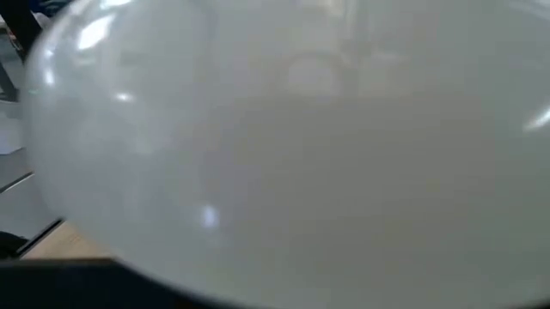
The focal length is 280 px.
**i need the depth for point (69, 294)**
1.4in

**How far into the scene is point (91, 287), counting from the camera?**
1.4in

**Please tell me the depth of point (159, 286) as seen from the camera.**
1.4in

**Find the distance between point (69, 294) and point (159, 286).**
0.4in

